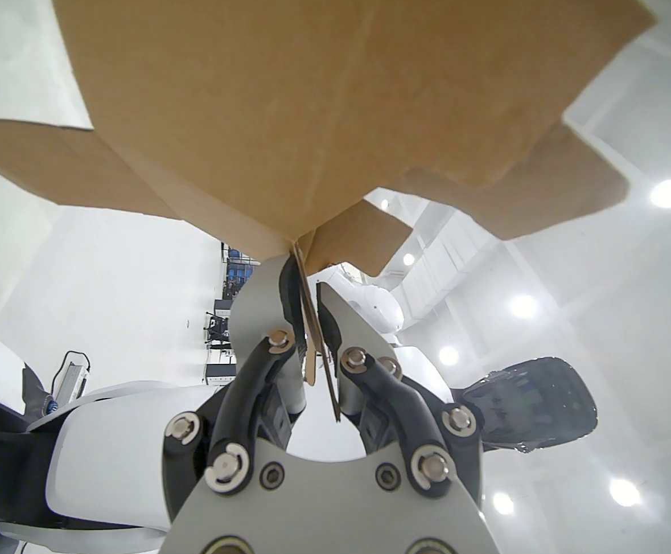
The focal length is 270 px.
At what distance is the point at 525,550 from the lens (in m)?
3.442

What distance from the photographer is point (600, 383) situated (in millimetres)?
3321

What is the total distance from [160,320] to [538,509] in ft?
18.705

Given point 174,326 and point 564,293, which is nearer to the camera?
point 174,326

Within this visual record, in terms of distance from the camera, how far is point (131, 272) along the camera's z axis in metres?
2.259

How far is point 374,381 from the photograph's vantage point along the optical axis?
0.079 metres

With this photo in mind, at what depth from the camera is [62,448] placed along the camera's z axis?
31.1 cm

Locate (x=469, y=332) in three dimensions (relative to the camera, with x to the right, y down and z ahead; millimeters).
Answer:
(2623, 1088, 5280)

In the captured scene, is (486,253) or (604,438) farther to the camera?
(486,253)

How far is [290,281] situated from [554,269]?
519.5 centimetres

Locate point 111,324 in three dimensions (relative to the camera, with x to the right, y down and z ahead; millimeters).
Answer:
(-1685, 353, 1942)

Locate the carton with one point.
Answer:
(317, 91)

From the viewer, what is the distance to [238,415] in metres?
0.066

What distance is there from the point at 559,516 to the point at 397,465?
18.249ft

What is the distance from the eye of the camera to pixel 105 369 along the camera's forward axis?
5.990 feet

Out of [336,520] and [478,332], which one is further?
[478,332]

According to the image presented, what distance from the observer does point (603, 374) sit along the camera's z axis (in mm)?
3307

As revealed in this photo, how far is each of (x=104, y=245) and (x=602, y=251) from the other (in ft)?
18.041
